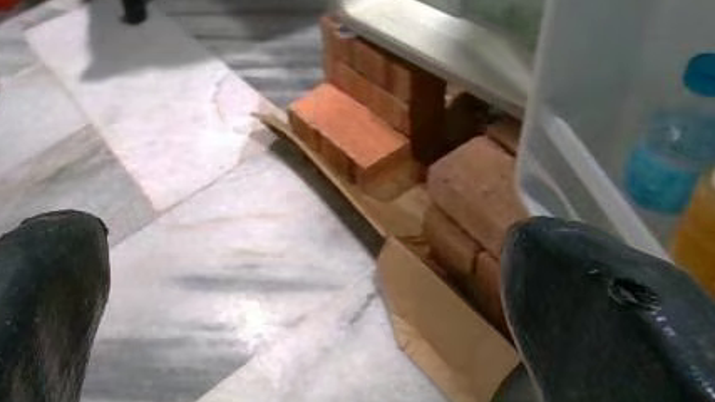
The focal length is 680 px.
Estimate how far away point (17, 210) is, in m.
1.20
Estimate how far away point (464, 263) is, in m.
0.87
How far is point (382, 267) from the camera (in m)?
0.95
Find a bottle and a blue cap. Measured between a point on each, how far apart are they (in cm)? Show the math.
Bottle: at (685, 141), depth: about 47.1 cm
Blue cap: at (712, 74), depth: about 44.1 cm
Offset across the image: about 4.1 cm
Depth offset = 47.1 - 44.1 = 3.0 cm
Straight-line distance = sqrt(offset across the image^2 + depth offset^2) = sqrt(4.1^2 + 3.0^2) = 5.1 cm
